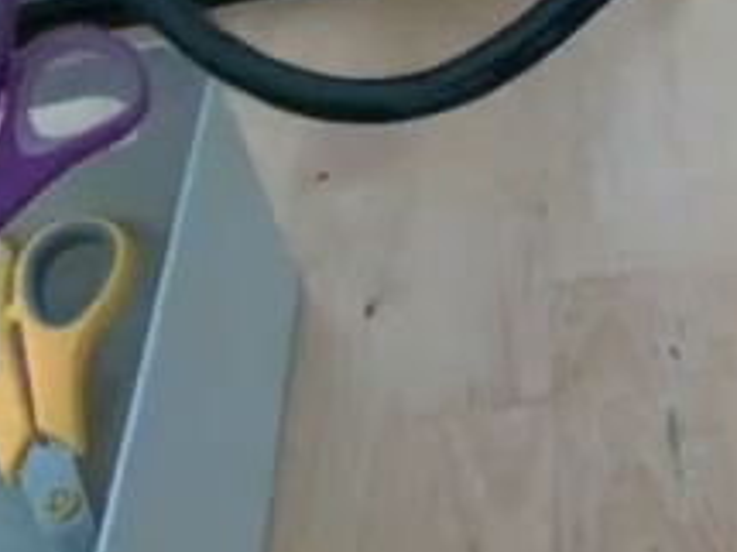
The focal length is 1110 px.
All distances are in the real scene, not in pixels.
Question: distance between the spot at pixel (162,492) and the spot at pixel (217,485)?
Answer: About 1.2 inches

Question: Depth-wise, how much farther is the spot at pixel (155,252) than the spot at pixel (162,492)?
Answer: About 5.5 inches

Question: What is the depth value of the spot at pixel (615,190)?
Answer: About 14.2 inches

Question: Who's closer to the camera, the spot at pixel (83,330) or the spot at pixel (584,550)?
Answer: The spot at pixel (584,550)

